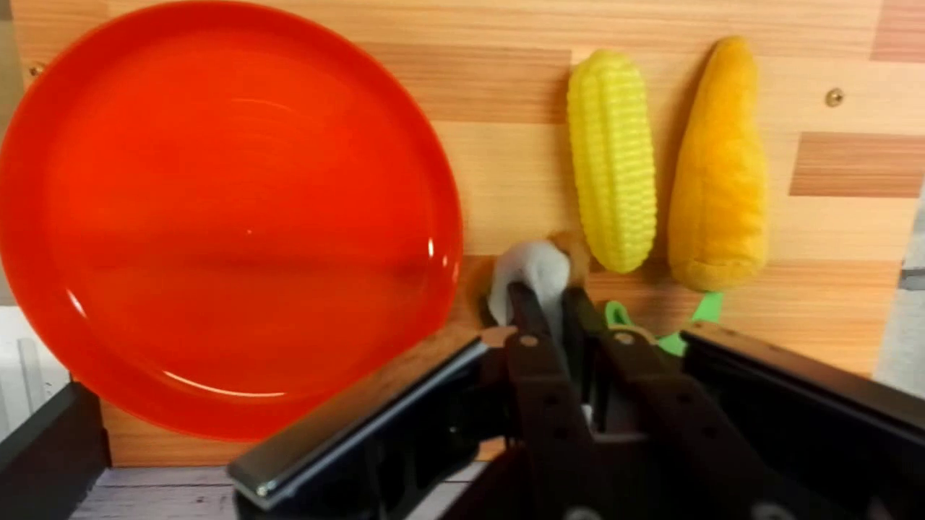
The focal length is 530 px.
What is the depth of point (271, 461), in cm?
8.6
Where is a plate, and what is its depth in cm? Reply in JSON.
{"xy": [230, 181], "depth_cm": 23.0}
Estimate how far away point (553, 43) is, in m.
0.226
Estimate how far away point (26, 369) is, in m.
0.247
